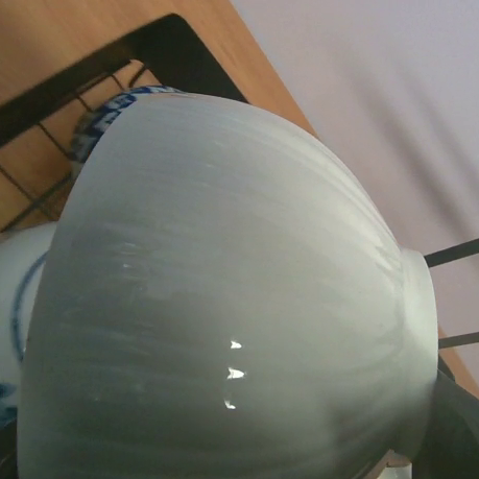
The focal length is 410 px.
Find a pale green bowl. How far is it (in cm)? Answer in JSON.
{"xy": [223, 313], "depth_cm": 6.5}
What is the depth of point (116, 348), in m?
0.062
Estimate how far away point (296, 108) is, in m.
0.488
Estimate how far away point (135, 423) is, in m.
0.060
